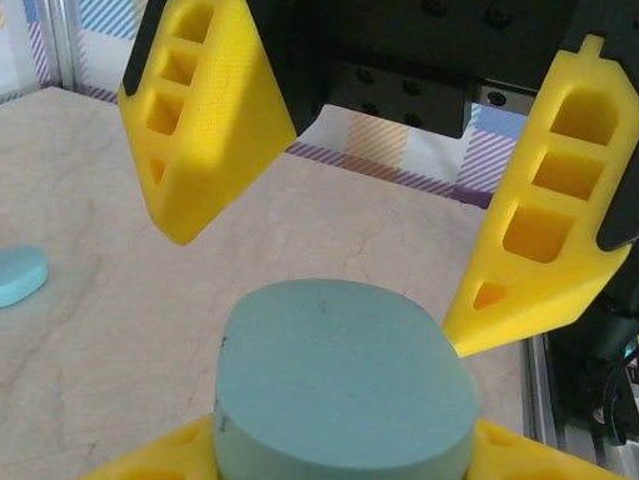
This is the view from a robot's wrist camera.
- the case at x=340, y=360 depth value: 72 millimetres
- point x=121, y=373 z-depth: 356 millimetres
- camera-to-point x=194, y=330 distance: 400 millimetres
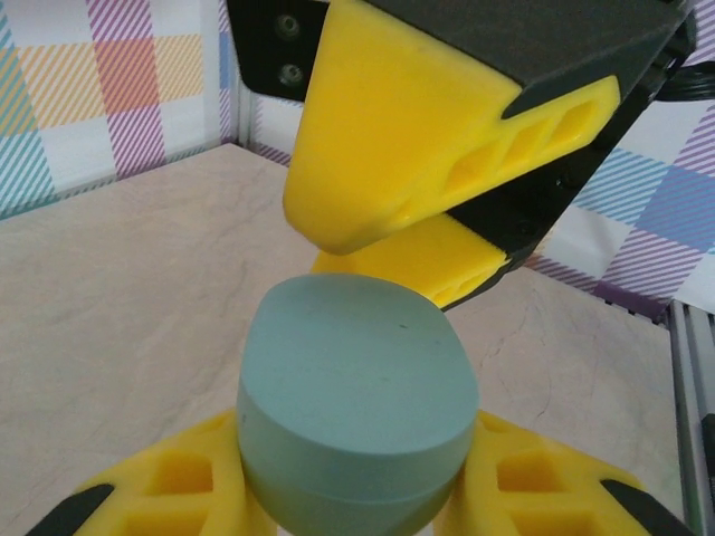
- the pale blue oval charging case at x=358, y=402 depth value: 63 millimetres
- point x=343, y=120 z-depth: 70 millimetres
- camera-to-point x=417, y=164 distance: 66 millimetres
